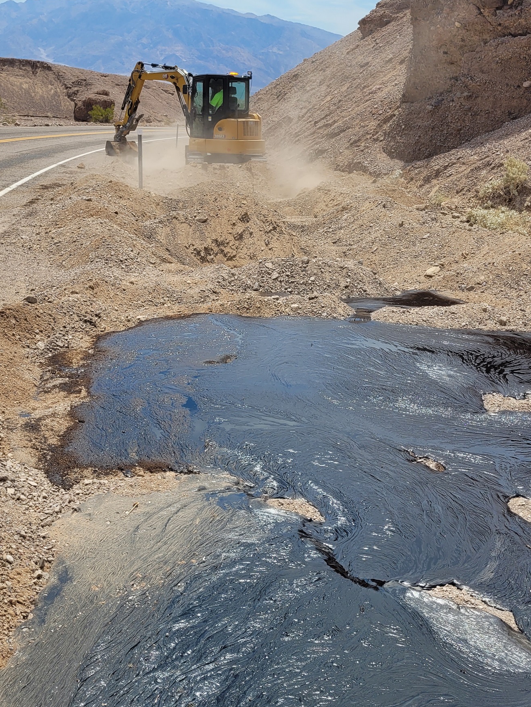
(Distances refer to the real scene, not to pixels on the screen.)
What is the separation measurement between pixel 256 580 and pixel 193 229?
29.2 ft

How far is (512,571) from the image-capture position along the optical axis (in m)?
4.92

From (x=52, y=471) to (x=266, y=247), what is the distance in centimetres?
776

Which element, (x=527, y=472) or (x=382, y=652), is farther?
(x=527, y=472)

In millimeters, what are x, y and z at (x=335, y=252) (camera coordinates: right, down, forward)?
(1277, -1854, 13675)

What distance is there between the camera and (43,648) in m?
3.85

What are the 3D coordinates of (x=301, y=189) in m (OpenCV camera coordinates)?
(0.96, -4.37, 19.74)

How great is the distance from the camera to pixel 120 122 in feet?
63.7

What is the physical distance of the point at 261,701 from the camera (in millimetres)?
3696

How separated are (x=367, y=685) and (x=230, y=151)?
16.3 m

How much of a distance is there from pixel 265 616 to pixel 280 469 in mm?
1653

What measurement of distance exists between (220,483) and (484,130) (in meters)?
15.1

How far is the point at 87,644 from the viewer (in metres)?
3.90

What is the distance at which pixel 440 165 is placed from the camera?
17.6m

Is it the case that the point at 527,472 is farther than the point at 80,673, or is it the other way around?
the point at 527,472

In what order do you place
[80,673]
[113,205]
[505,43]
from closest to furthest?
1. [80,673]
2. [113,205]
3. [505,43]

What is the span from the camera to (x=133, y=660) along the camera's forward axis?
384 cm

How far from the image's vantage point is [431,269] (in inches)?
484

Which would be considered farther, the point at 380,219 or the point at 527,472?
the point at 380,219

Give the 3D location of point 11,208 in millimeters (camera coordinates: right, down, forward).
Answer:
(-4465, -2549, 12831)

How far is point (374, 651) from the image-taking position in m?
4.09

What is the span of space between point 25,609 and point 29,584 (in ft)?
0.58

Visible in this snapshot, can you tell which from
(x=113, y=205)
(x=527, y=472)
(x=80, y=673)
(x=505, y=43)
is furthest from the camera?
(x=505, y=43)
